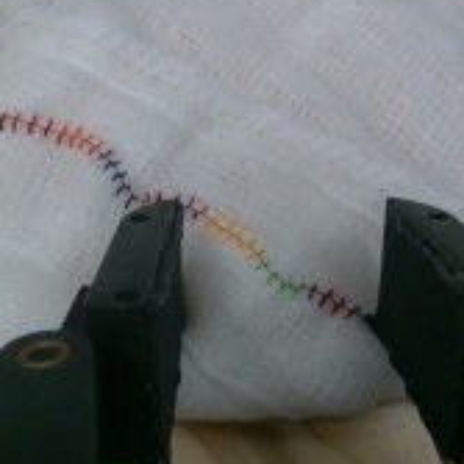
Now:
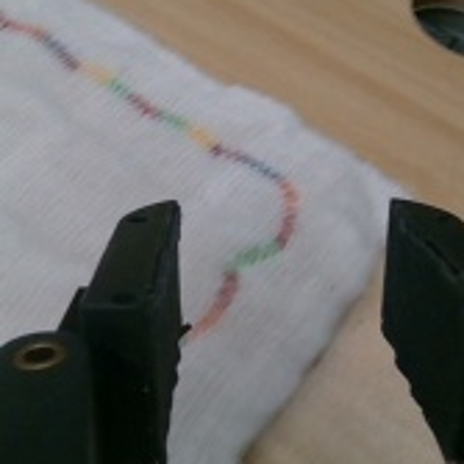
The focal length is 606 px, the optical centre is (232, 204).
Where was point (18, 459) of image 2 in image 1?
on the gripper
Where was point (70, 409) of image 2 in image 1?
on the gripper
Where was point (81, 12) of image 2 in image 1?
out of view
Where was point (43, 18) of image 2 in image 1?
out of view
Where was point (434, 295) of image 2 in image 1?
on the gripper
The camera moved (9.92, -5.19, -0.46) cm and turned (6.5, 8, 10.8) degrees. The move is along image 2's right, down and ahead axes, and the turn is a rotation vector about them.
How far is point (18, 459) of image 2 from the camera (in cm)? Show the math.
In image 1: it moves with the camera, so can't triangulate
Estimated depth ≈ 5.2 cm
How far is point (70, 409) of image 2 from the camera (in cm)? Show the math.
In image 1: it moves with the camera, so can't triangulate
Estimated depth ≈ 5.8 cm
